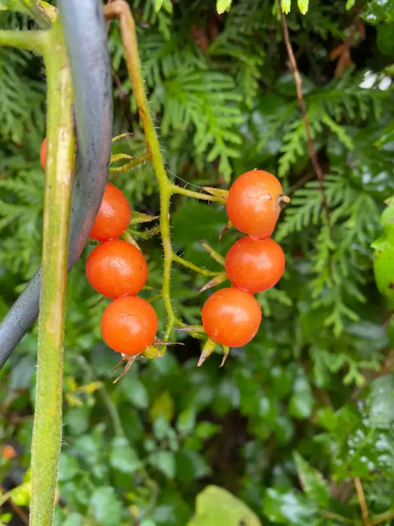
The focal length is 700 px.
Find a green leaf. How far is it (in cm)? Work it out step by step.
Location: (312, 480)
Edges: (294, 452), (326, 505)
Apparent size = sqrt((326 - 294)**2 + (505 - 452)**2) = 62 px
Actual size ~ 3.0 cm
Depth = focal length * actual size / apparent size = 700 * 3.0 / 62 = 33.9 cm
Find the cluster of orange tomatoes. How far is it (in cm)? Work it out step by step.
Location: (222, 305)
Edges: (98, 291), (277, 244)
Apparent size = sqrt((277 - 98)**2 + (291 - 244)**2) = 185 px
Actual size ~ 5.1 cm
Depth = focal length * actual size / apparent size = 700 * 5.1 / 185 = 19.3 cm
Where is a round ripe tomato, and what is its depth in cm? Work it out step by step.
Location: (255, 203)
Edges: (253, 237), (257, 169)
Apparent size = sqrt((257 - 253)**2 + (237 - 169)**2) = 68 px
Actual size ~ 1.7 cm
Depth = focal length * actual size / apparent size = 700 * 1.7 / 68 = 17.5 cm
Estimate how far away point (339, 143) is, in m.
0.314
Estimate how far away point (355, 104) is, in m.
0.303
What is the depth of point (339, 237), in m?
0.328
